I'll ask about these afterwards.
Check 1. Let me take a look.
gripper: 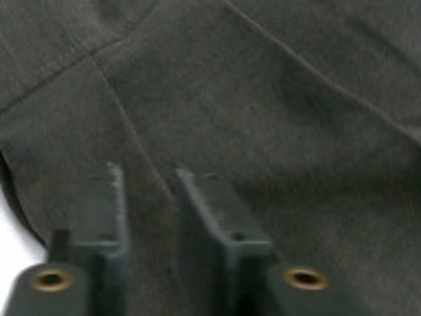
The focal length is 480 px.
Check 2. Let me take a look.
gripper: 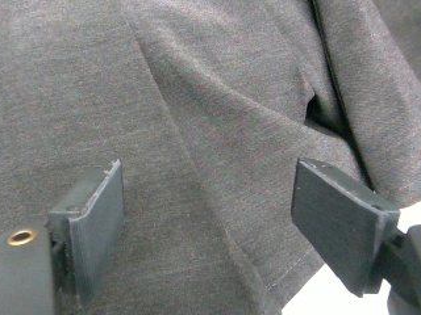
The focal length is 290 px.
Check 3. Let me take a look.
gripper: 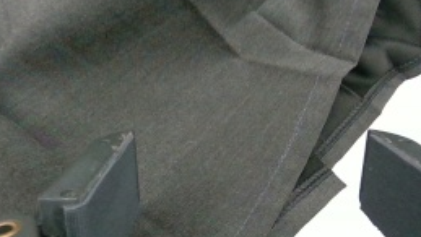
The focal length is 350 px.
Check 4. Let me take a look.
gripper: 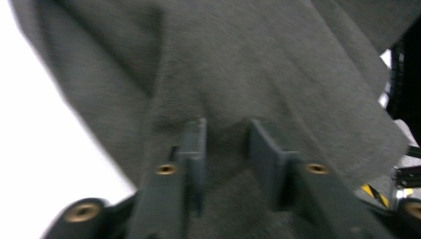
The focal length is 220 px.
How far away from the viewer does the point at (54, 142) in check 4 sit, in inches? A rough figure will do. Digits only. 6
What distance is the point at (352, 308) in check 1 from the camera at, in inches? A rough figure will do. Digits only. 3
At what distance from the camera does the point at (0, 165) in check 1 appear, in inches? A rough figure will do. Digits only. 7
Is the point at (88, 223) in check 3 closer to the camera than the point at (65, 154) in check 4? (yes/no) Yes.
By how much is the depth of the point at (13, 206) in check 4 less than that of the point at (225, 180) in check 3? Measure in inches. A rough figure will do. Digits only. 2
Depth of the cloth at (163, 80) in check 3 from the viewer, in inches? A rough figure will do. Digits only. 8
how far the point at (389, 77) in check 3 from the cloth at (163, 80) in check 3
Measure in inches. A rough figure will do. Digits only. 6
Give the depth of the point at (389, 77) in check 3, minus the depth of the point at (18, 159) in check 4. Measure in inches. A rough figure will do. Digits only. 4
